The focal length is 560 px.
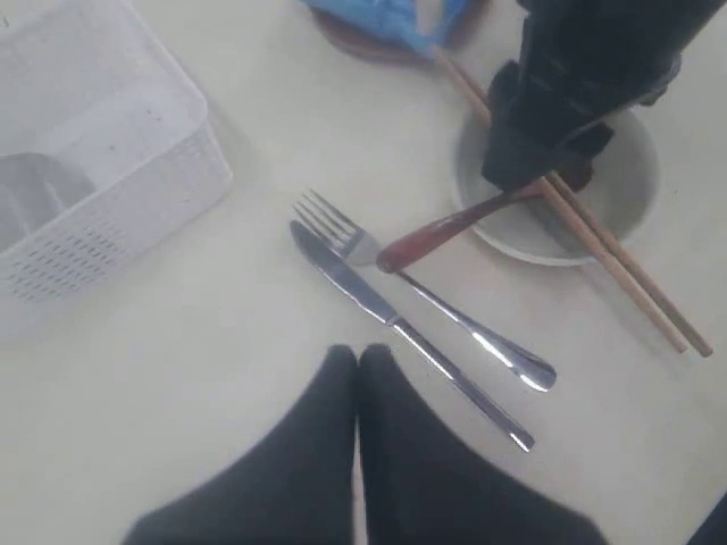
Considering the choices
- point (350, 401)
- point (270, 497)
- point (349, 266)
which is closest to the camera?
point (270, 497)

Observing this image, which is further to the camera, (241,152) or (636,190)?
(241,152)

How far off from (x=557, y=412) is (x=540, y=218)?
0.407 ft

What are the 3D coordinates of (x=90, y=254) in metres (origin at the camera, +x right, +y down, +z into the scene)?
(-0.176, 0.005, 0.365)

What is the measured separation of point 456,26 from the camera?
1.442ft

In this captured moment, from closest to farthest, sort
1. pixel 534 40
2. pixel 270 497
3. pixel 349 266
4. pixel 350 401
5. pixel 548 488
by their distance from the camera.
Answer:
1. pixel 270 497
2. pixel 350 401
3. pixel 534 40
4. pixel 548 488
5. pixel 349 266

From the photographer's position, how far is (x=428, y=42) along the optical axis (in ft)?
1.297

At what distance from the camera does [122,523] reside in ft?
1.121

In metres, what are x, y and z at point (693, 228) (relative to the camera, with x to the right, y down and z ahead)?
(0.219, -0.012, 0.373)

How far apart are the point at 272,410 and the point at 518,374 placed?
157 mm

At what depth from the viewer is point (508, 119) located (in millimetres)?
270

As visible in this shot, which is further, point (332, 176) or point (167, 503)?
point (332, 176)

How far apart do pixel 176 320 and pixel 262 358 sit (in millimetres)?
67

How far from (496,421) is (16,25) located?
40.8 cm

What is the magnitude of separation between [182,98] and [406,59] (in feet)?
0.581

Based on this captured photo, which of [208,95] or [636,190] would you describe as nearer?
[636,190]

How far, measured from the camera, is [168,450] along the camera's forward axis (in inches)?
13.99

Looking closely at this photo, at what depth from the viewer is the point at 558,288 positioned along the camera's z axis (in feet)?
1.201

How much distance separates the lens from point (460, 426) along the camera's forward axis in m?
0.342

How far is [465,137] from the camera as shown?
360 millimetres

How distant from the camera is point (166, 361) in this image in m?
0.375

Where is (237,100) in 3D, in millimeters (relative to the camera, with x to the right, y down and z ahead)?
(-98, -116, 444)

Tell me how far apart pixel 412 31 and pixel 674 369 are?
278mm
